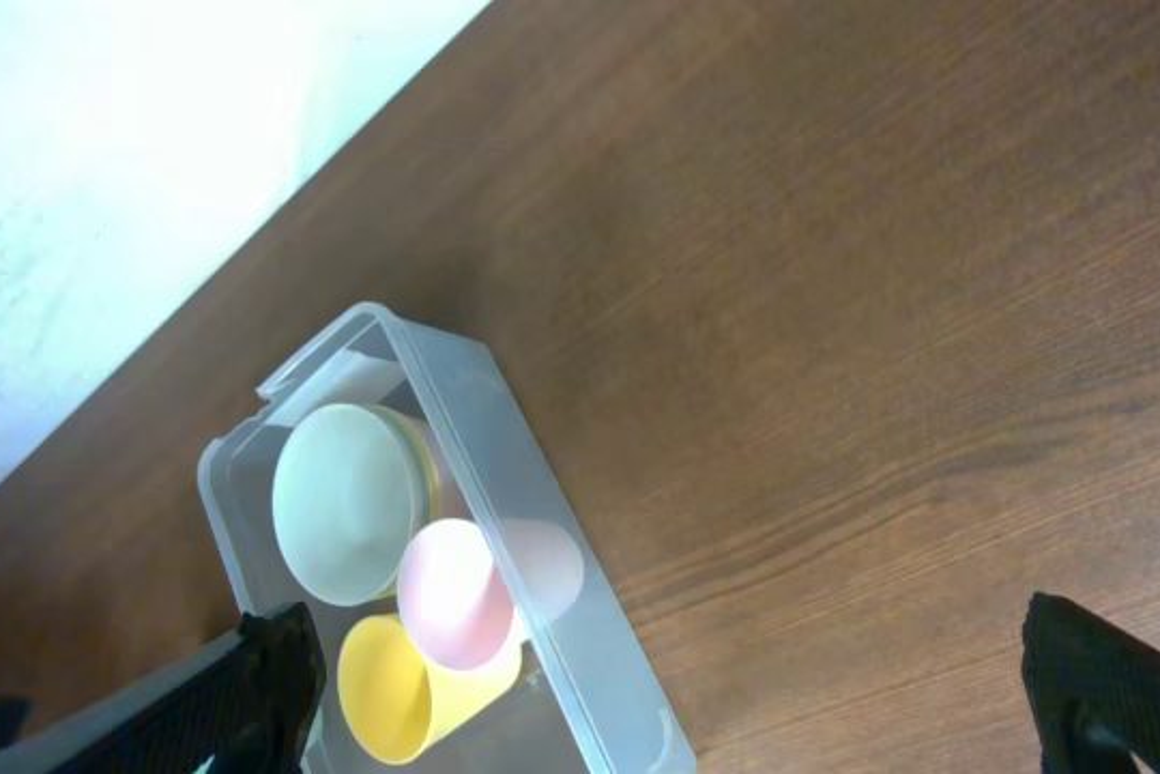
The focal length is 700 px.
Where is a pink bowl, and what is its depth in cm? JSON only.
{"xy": [454, 594], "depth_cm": 34.8}
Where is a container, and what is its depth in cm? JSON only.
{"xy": [583, 719], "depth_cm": 31.5}
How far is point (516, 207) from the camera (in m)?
0.464
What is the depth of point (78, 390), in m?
0.676
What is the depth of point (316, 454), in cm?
43.1
